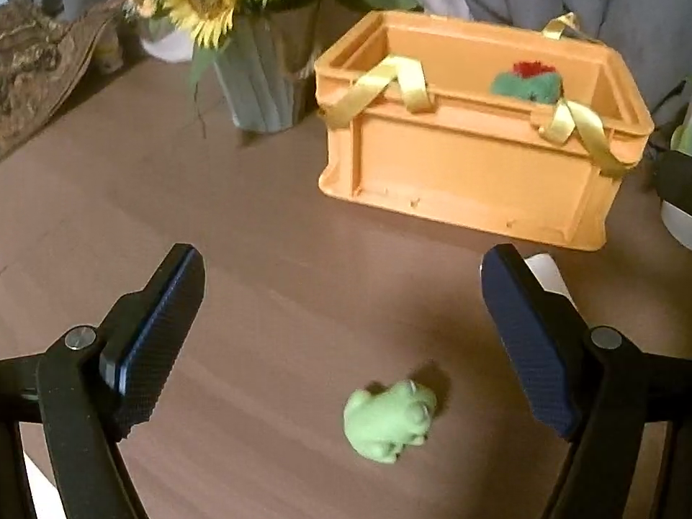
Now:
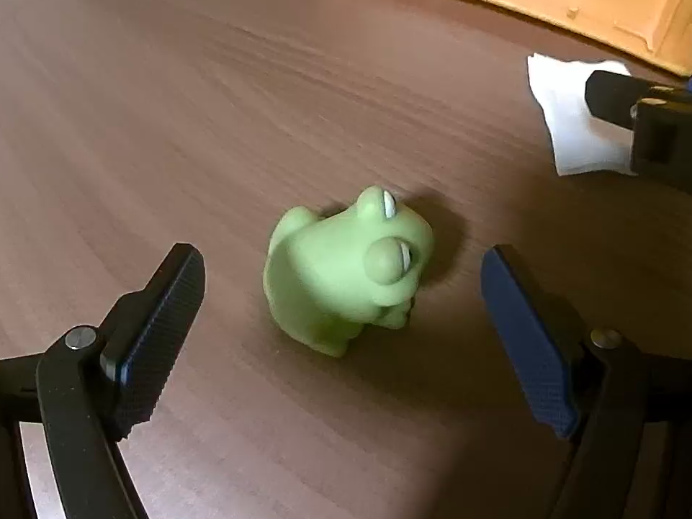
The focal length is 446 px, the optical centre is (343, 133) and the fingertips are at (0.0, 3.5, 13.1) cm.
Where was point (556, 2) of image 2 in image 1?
[498, 218]
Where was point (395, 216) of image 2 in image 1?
[417, 390]
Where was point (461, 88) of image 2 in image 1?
[438, 293]
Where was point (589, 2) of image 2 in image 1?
[521, 215]
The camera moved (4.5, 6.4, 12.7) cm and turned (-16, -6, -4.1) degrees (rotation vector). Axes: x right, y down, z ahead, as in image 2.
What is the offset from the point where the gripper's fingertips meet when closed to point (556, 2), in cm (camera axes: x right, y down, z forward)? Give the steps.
Match in image 1: (498, 218)
Lens distortion: too large to triangulate
Depth by eye ~ 25.3 cm
Right of the camera ~ 13.6 cm
Down from the camera ~ -8.4 cm
From the fingertips = (right, down, depth) - fingertips = (13.6, -8.4, 25.3) - (0.0, 3.5, 13.1) = (13.6, -11.9, 12.2) cm
Would closing now pinch that exact spot? no
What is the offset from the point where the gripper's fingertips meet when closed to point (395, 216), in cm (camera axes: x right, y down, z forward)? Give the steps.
Match in image 1: (417, 390)
Lens distortion: too large to triangulate
Depth by eye ~ 13.3 cm
Right of the camera = (x - centre x) * depth / focal length = (395 - 343) * 13.3 / 446 = 1.6 cm
Down from the camera = (y - centre y) * depth / focal length = (216 - 133) * 13.3 / 446 = 2.5 cm
From the fingertips = (right, down, depth) - fingertips = (1.6, 2.5, 13.3) - (0.0, 3.5, 13.1) = (1.6, -1.0, 0.2) cm
Would closing now pinch that exact spot? yes
